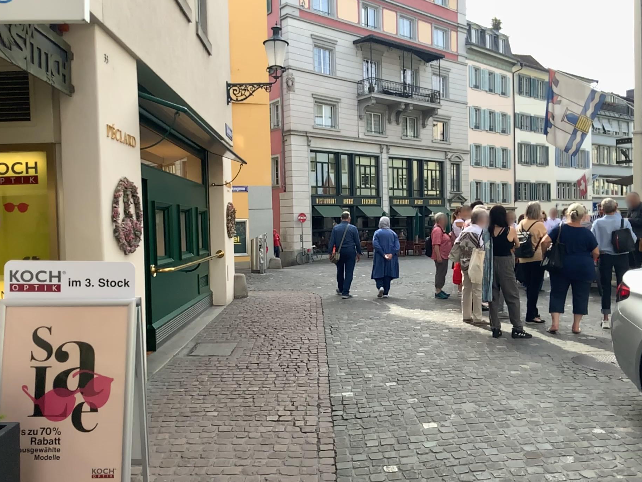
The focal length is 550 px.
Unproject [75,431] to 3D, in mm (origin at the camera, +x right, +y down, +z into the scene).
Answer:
(-1152, 896, 2586)

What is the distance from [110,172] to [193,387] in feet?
6.56

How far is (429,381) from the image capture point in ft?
16.0

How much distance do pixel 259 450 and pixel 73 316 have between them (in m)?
1.60

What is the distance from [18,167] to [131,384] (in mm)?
2569

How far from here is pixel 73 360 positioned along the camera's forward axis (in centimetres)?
263

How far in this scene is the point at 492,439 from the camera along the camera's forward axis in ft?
11.8

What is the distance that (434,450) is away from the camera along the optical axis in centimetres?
351

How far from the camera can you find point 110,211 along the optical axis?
4.45 m

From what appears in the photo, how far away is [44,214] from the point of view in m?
4.32

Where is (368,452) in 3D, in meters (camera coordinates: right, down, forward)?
(0.31, 1.36, 3.56)

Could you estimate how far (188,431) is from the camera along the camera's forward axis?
3903 mm

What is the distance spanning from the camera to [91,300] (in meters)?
2.64

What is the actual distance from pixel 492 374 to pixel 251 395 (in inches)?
84.7

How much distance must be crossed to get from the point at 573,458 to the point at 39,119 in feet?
14.6

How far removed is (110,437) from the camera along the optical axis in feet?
8.47

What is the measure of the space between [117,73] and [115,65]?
0.22ft

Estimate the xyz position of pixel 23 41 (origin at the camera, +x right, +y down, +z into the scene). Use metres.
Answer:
(-1.87, -1.25, 3.44)
